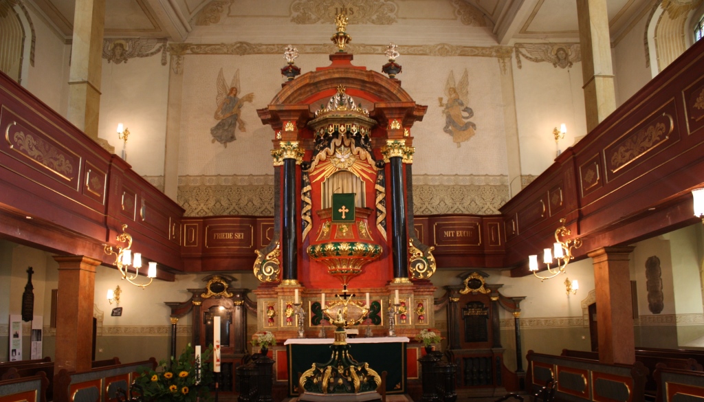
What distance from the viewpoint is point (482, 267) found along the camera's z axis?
15.0 metres

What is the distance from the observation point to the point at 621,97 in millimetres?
16344

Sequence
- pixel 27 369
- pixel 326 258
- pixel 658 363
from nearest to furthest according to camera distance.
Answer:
pixel 658 363
pixel 27 369
pixel 326 258

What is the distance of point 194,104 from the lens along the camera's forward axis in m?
16.3

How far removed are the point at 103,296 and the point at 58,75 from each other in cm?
576

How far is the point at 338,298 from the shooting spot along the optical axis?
12.4 metres

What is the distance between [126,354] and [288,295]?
522cm

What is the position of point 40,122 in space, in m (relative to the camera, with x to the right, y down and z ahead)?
(-4.18, -1.05, 8.38)

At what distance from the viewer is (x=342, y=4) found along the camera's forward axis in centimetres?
1725

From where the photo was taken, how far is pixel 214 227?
14.7 meters

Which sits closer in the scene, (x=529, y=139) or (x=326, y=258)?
(x=326, y=258)

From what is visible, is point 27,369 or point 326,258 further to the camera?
point 326,258

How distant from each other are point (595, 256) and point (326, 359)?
4792 millimetres

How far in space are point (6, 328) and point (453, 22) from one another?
43.0ft

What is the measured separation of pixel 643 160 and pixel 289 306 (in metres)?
6.85

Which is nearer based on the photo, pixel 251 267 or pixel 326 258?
pixel 326 258

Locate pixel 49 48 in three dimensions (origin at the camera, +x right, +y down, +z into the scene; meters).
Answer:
(-7.53, -3.80, 15.58)

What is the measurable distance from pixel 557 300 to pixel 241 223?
26.0 feet

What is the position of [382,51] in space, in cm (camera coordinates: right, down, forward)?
(83, -405, 1688)

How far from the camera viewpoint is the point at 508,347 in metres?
15.0

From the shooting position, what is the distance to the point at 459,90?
16656 millimetres

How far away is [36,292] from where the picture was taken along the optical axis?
13836 millimetres

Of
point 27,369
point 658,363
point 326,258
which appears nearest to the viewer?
point 658,363
